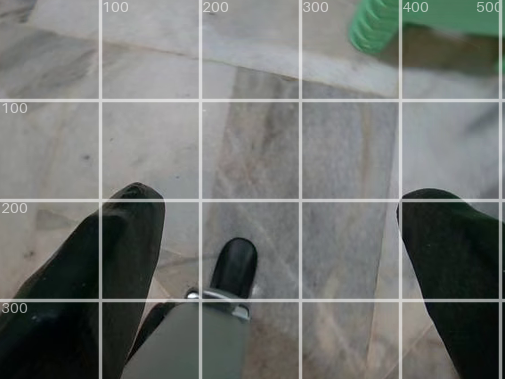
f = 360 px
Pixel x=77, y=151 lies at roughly 69.8 centimeters from the camera.
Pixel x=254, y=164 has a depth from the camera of 68.7 centimeters.
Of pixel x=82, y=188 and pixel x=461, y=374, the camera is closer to pixel x=461, y=374.
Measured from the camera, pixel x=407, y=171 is 68.1 centimeters away.
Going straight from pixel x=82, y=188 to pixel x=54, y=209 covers 6.4 centimeters.
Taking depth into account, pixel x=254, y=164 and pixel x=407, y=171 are 28.8 centimeters apart.
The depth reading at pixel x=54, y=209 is 68.7 centimeters.
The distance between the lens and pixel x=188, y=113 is 70.1 centimeters.
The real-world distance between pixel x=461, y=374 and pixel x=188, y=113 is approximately 67.3 centimeters.
